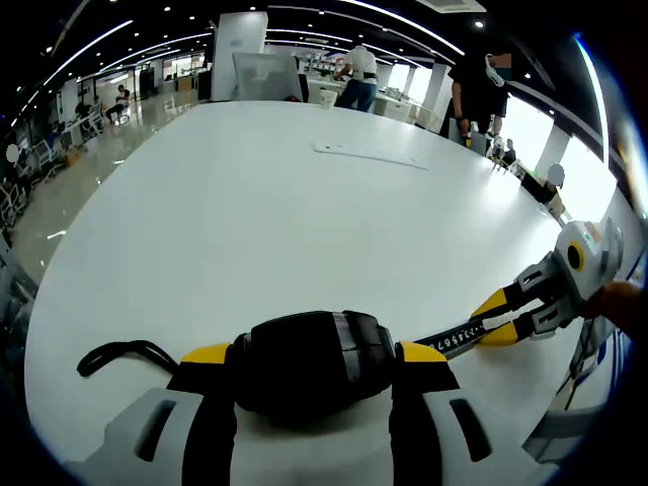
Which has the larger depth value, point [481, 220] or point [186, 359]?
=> point [481, 220]
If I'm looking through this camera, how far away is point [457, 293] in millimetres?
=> 219 mm
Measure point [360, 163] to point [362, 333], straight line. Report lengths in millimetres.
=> 403 mm
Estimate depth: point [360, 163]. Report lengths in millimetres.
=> 417 mm
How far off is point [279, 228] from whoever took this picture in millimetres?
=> 247 mm
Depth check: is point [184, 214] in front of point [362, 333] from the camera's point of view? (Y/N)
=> N
